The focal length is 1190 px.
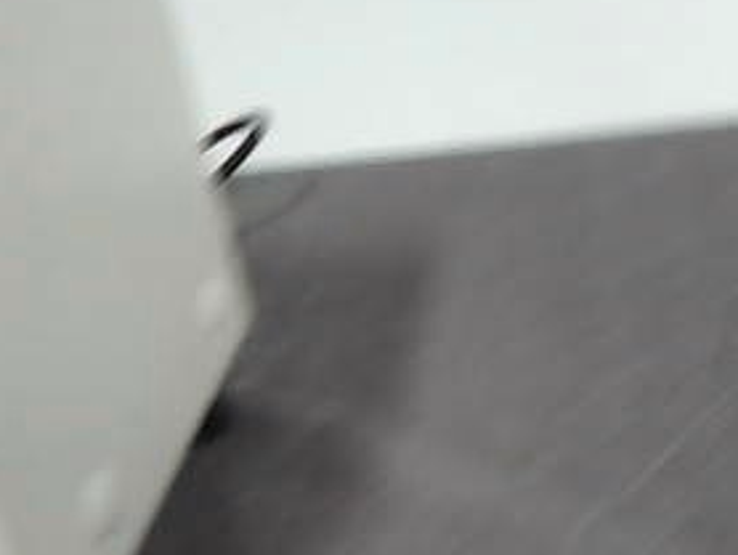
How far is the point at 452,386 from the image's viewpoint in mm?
447

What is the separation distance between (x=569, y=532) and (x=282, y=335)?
0.620 ft

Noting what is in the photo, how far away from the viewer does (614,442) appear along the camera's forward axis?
1.299 feet

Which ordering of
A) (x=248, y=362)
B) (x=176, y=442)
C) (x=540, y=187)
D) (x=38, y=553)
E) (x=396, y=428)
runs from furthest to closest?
(x=540, y=187) > (x=248, y=362) > (x=396, y=428) > (x=176, y=442) > (x=38, y=553)

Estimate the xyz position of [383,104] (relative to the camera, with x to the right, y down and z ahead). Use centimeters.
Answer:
(0.9, -9.9, 70.3)

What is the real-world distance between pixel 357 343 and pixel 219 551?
141 mm

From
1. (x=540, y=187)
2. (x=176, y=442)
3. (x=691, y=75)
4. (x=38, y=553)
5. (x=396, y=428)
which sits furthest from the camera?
(x=691, y=75)

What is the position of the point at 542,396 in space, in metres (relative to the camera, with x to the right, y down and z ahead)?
(0.063, 0.043, 0.429)

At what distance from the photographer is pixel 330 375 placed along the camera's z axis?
0.467 metres

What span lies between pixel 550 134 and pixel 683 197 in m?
0.130

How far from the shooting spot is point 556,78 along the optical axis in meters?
0.686

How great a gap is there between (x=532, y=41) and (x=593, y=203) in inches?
4.97

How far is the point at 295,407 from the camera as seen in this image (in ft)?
1.470

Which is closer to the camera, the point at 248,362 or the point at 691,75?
the point at 248,362

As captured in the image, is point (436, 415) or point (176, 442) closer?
point (176, 442)

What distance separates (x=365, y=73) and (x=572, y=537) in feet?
1.315

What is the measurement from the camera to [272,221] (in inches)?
25.03

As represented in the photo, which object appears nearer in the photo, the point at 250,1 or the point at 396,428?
the point at 396,428

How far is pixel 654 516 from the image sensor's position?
0.355 metres

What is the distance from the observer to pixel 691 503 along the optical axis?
1.175 feet

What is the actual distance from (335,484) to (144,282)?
98 mm

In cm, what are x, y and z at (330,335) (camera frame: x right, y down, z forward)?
(-1.6, 2.4, 50.0)

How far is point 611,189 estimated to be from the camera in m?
0.609
